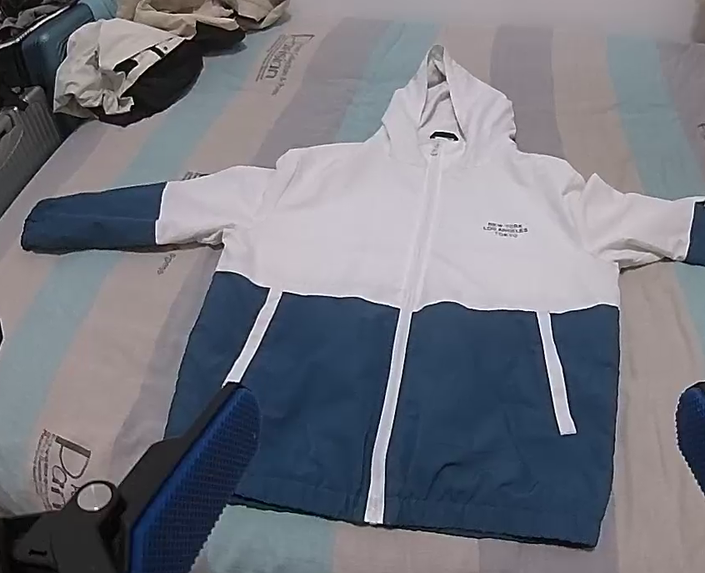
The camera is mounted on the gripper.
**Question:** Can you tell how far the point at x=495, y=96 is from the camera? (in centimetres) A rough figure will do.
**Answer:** 95cm

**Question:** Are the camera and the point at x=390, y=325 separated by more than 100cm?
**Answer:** nope

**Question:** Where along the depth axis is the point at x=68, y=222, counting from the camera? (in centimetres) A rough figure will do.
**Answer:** 83cm

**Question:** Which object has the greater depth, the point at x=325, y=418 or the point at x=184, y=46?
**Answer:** the point at x=184, y=46

